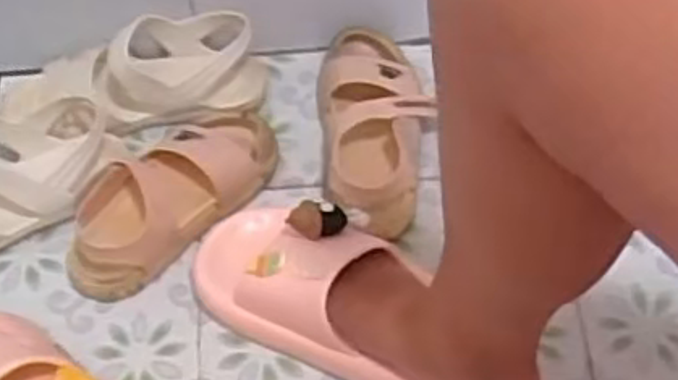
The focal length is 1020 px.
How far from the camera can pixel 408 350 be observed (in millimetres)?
728

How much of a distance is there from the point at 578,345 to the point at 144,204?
1.209ft

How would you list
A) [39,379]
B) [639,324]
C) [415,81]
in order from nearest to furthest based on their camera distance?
[39,379], [639,324], [415,81]

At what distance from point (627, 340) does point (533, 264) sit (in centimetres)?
32.4

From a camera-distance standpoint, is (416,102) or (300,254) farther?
(416,102)

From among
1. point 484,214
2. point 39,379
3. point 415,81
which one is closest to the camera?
point 484,214

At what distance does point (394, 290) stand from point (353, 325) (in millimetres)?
42

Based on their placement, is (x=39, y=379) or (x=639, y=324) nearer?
(x=39, y=379)

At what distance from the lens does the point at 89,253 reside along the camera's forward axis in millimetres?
813

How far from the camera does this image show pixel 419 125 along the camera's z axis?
91.5 centimetres

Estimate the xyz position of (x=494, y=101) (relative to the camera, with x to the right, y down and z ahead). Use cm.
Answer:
(6.5, -3.8, 43.3)

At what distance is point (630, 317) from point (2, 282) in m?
0.522

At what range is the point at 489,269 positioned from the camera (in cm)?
54.7

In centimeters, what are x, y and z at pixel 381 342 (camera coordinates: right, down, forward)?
(3.0, 10.9, 73.8)

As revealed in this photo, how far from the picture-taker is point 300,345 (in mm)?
790

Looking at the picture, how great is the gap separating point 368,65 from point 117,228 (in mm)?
269

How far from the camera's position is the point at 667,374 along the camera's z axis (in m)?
0.806

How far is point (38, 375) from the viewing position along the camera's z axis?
743 millimetres

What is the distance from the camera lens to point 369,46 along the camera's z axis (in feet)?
3.153

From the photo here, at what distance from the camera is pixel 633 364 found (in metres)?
0.812

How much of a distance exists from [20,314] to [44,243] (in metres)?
0.068

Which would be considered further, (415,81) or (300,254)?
(415,81)

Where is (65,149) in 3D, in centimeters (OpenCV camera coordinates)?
(-24.5, -3.6, 89.6)
